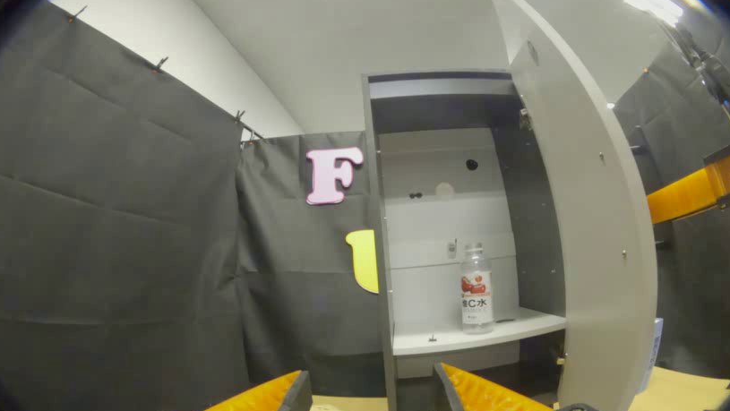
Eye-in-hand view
| distance the open cabinet door at column 587, row 235 to the spot at column 201, row 319 | 118.4 centimetres. |
| the cabinet shelf at column 479, row 330 depth | 48.5 centimetres. |
| deeper of the white wall at column 175, row 38 and the spot at column 251, row 91 | The spot at column 251, row 91. |
| the open cabinet door at column 587, row 235 observed depth | 37.8 centimetres. |
| 3D distance between the white wall at column 175, row 38 and the cabinet shelf at column 479, row 330 | 220.8 centimetres. |
| sensor-to-spot at column 201, row 319 distance | 86.7 centimetres. |
| measured depth of the spot at column 154, row 140 | 84.0 centimetres. |
| the spot at column 463, row 391 observed depth | 10.0 centimetres. |
